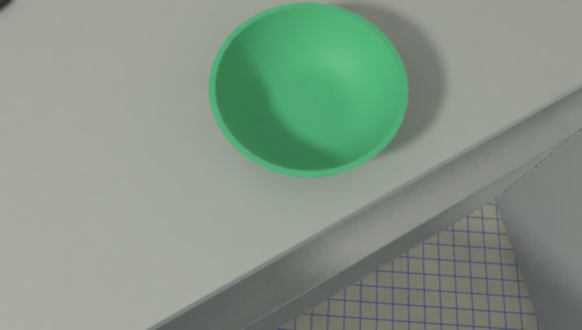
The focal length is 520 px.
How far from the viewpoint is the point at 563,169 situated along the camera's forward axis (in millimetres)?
529

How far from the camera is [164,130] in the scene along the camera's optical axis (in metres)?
0.269

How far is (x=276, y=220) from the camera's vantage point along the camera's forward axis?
0.826 ft

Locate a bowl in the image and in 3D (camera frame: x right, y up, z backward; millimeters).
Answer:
(308,89), at (9, 39, -274)

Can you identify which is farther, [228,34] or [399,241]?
[399,241]

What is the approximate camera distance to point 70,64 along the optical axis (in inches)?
11.12

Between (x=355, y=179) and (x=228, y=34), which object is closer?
(x=355, y=179)

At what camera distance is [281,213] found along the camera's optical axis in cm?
25.3

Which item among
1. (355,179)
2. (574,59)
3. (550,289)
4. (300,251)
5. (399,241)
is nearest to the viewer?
(355,179)

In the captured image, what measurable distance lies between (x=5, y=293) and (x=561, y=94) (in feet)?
0.966

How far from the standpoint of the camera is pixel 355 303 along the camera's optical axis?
64.3 centimetres

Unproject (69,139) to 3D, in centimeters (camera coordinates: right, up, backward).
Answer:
(-11.3, 1.3, -26.6)

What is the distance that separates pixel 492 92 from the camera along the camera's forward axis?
0.279 metres

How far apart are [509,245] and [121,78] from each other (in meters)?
0.561

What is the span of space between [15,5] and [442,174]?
1.182 ft

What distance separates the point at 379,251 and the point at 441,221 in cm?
9.1

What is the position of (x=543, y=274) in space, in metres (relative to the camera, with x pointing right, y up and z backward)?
(0.292, -0.126, -0.603)

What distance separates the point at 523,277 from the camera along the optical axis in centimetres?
65.2
